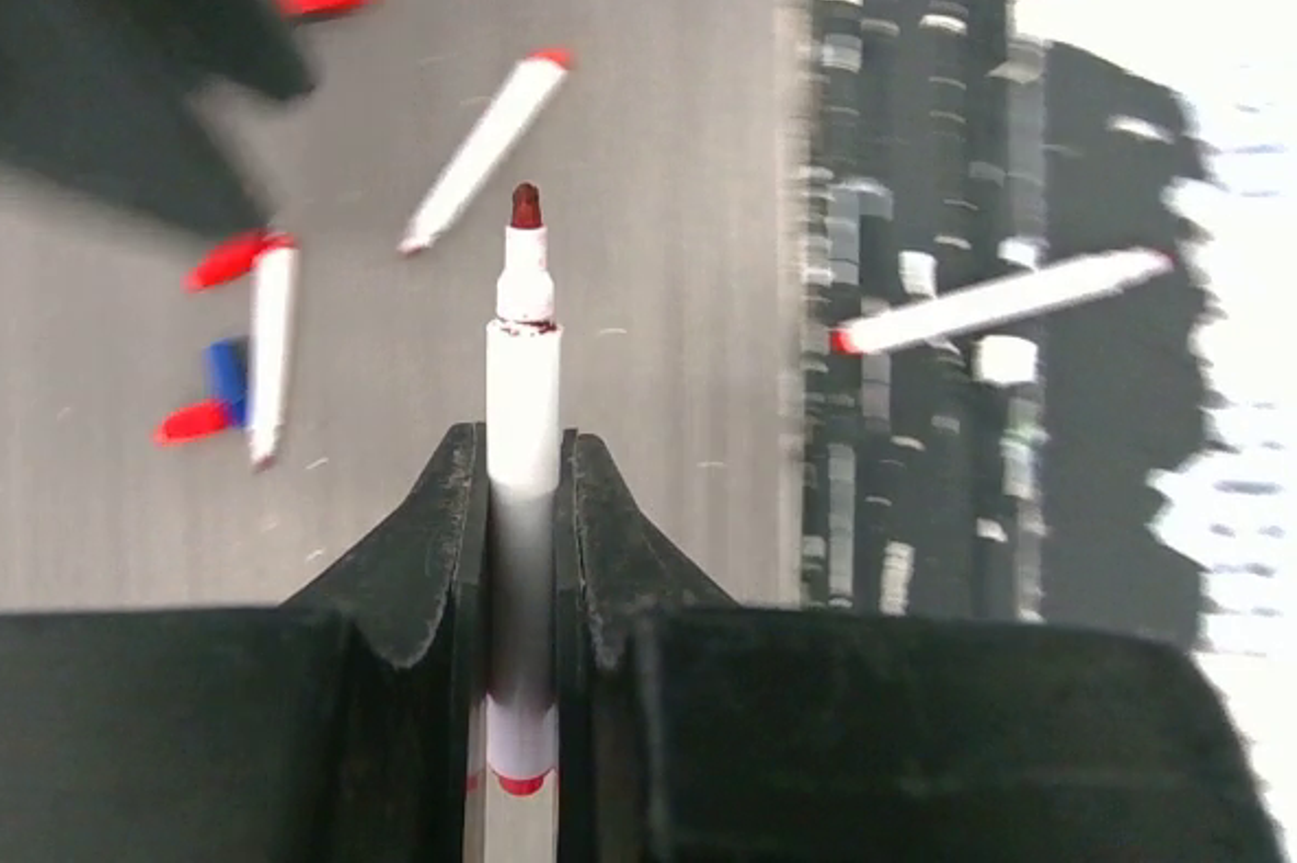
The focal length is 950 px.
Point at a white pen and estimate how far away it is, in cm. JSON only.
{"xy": [540, 73], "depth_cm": 31.1}
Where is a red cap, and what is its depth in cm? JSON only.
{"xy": [198, 419], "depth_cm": 36.0}
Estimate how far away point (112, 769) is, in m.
0.031
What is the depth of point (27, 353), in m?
0.406
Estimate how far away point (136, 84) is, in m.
0.123
